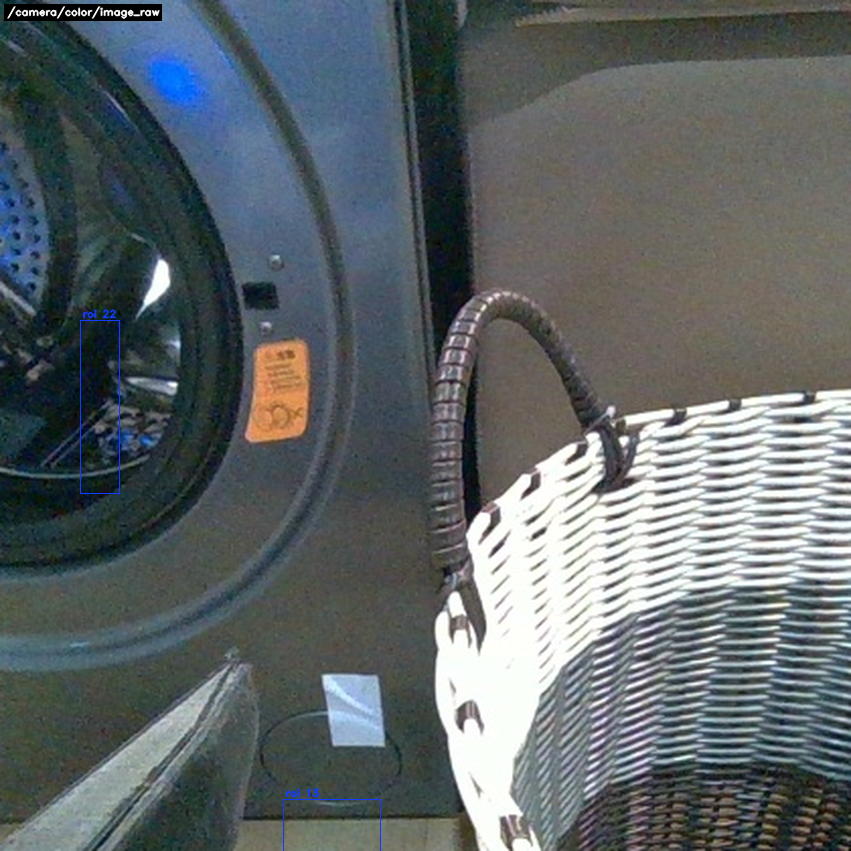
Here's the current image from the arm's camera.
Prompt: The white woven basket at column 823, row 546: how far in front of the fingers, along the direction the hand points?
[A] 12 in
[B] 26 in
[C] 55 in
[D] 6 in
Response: A

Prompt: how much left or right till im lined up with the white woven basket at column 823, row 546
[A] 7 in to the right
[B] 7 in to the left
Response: A

